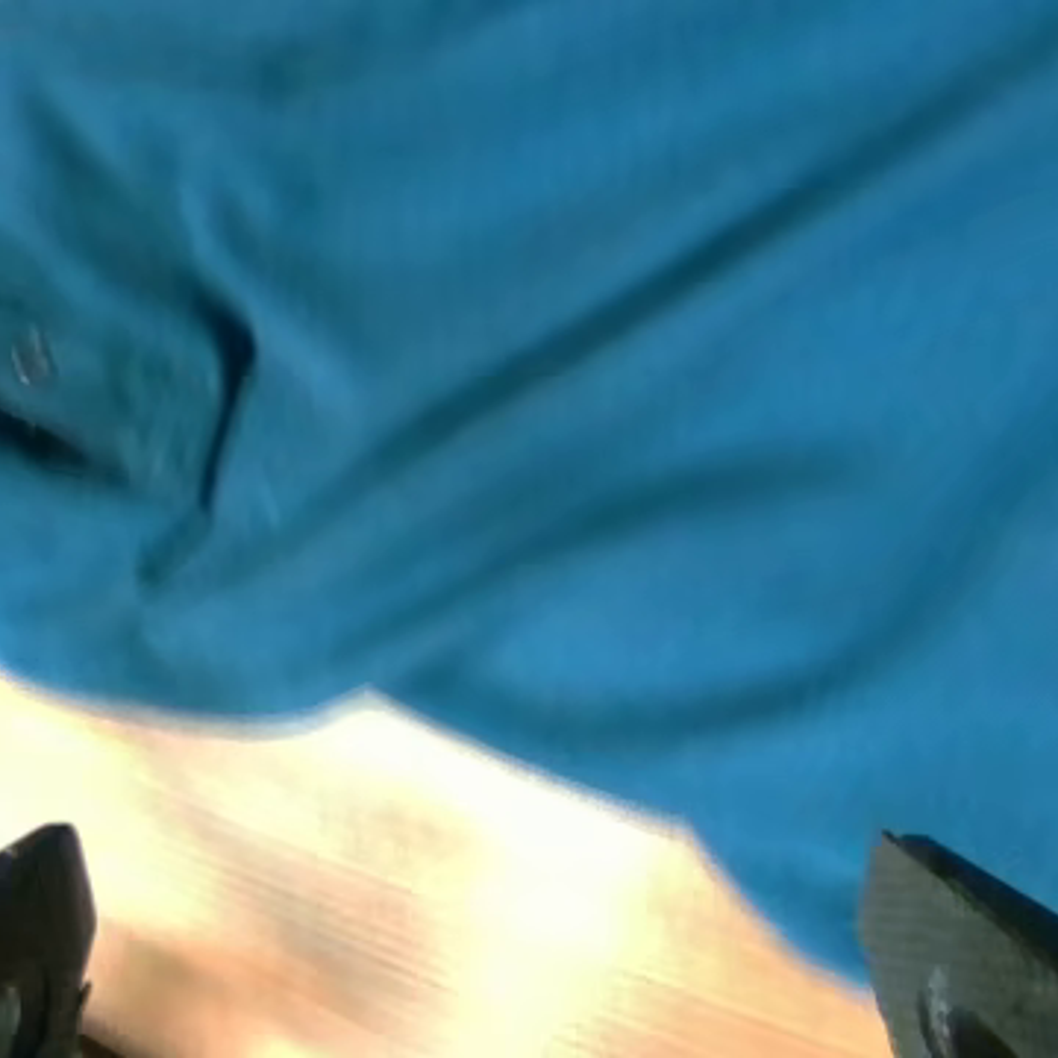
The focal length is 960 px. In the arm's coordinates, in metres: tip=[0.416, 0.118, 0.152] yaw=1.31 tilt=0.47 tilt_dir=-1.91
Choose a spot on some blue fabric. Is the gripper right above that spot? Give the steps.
Blue fabric: at (756, 386)
Going straight down, the gripper lands at: (804, 443)
Gap right in the image ≈ -0.014 m
Gap up in the image ≈ 0.012 m
Image right, in the arm's axes = (cos(yaw), sin(yaw)) = (cos(1.31), sin(1.31)) = (0.258, 0.966)
Image up, in the arm's axes = (-sin(yaw), cos(yaw)) = (-0.966, 0.258)
Move = gap right × image right + gap up × image up = -0.014 × (0.258, 0.966) + 0.012 × (-0.966, 0.258) = (-0.015, -0.010) m
Target = tip + move = (0.416, 0.118) + (-0.015, -0.010) = (0.401, 0.108) m
Distance to move = √((-0.015)² + (-0.010)²) = 0.018 m
Lined up (within 0.02 m)? 0.018 < 0.02, so yes
